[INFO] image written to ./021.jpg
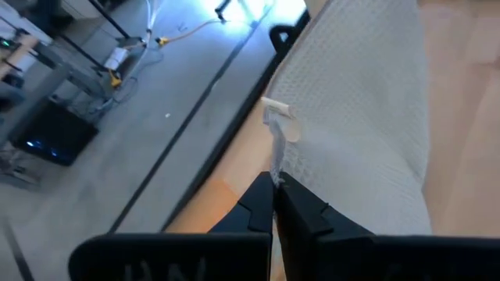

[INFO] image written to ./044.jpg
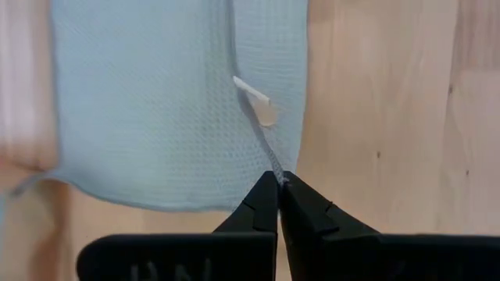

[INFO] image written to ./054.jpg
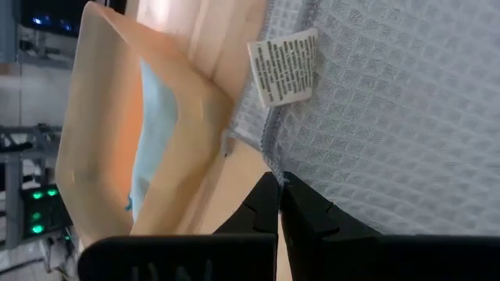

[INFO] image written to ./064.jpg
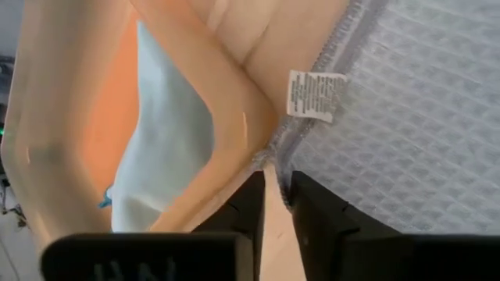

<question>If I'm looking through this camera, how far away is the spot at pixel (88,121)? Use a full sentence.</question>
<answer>The depth of the spot at pixel (88,121) is 0.9 ft.</answer>
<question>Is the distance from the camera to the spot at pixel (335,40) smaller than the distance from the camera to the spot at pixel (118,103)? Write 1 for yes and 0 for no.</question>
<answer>1</answer>
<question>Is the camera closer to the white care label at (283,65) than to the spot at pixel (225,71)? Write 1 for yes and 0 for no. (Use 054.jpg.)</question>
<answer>1</answer>
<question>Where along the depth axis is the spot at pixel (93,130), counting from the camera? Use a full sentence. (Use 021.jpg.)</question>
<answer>In camera coordinates, the spot at pixel (93,130) has a depth of 8.4 ft.</answer>
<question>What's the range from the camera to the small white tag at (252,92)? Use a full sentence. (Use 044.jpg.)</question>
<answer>The z-distance from the camera to the small white tag at (252,92) is 0.8 ft.</answer>
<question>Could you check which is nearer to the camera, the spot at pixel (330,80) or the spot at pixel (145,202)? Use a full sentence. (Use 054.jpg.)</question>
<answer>Of the spot at pixel (145,202) and the spot at pixel (330,80), the one nearer the lens is the spot at pixel (330,80).</answer>
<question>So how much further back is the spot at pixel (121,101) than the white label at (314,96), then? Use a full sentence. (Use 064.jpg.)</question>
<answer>The spot at pixel (121,101) is farther from the camera than the white label at (314,96) by 0.4 ft.</answer>
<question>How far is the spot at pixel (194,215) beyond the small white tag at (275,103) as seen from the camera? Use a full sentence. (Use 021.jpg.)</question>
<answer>Along the optical axis, the spot at pixel (194,215) is offset behind the small white tag at (275,103) by 1.2 ft.</answer>
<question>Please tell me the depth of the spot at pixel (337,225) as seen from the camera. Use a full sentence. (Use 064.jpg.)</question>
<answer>The distance between the lens and the spot at pixel (337,225) is 0.2 ft.</answer>
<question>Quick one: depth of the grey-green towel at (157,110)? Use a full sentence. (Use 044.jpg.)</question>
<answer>Measured from the camera, the grey-green towel at (157,110) is 0.8 ft away.</answer>
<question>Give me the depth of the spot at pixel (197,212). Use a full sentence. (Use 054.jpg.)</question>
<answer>The spot at pixel (197,212) has a depth from the camera of 0.9 ft.</answer>
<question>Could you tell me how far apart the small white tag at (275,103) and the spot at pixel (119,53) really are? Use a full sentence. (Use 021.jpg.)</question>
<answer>The estimated distance from the spot at pixel (119,53) to the small white tag at (275,103) is 11.4 ft.</answer>
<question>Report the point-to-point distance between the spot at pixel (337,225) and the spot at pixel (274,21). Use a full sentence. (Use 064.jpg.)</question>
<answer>The actual distance between the spot at pixel (337,225) and the spot at pixel (274,21) is close to 0.4 ft.</answer>
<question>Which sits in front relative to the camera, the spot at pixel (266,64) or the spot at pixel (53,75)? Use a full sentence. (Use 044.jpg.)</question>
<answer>Of the spot at pixel (266,64) and the spot at pixel (53,75), the lower depth value goes to the spot at pixel (266,64).</answer>
